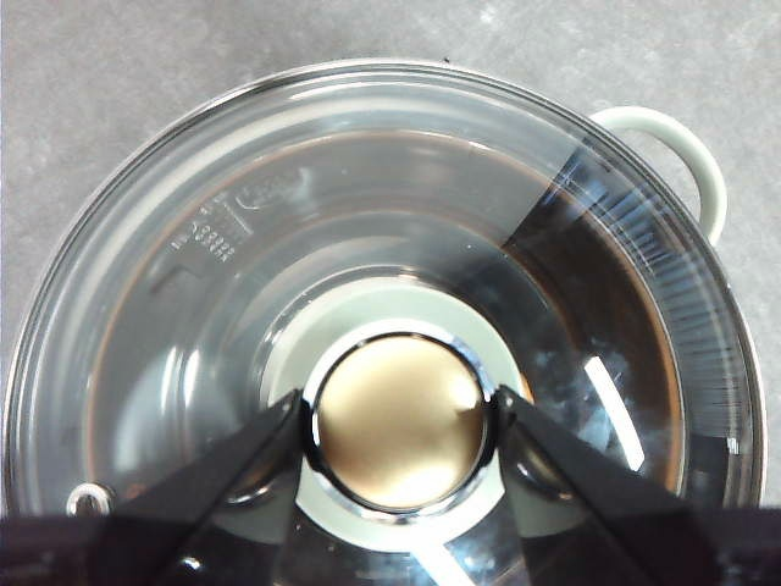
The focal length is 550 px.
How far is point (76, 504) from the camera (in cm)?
8.1
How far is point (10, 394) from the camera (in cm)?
17.4
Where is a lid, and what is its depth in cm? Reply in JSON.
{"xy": [337, 200], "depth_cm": 22.5}
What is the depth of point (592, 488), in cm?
10.6
